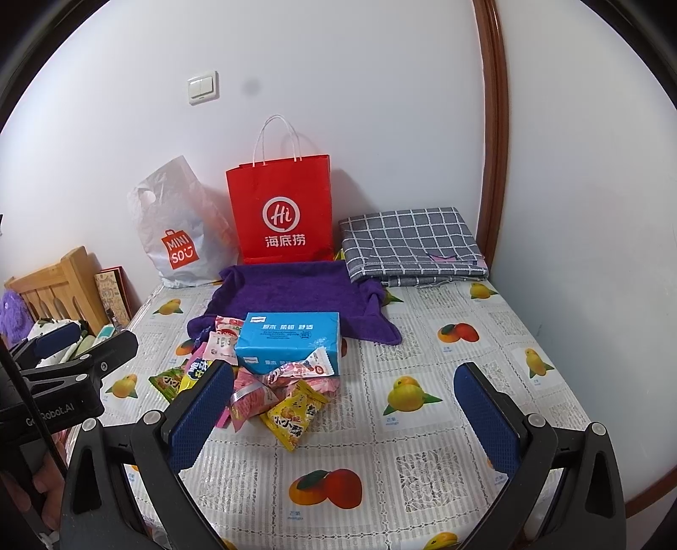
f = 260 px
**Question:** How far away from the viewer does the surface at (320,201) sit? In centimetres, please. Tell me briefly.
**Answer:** The surface at (320,201) is at a depth of 55.0 centimetres.

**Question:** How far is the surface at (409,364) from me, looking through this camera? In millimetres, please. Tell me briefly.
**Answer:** The z-distance from the camera to the surface at (409,364) is 392 millimetres.

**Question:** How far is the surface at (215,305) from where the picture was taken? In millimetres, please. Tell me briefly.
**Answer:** The surface at (215,305) has a depth from the camera of 489 millimetres.

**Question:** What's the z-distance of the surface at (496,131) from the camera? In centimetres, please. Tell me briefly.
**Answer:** Relative to the camera, the surface at (496,131) sits at a depth of 54.9 centimetres.

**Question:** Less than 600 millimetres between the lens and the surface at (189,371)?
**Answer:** yep

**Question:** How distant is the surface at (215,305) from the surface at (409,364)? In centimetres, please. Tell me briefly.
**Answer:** Measured in 3D, the distance from the surface at (409,364) to the surface at (215,305) is 38.9 centimetres.

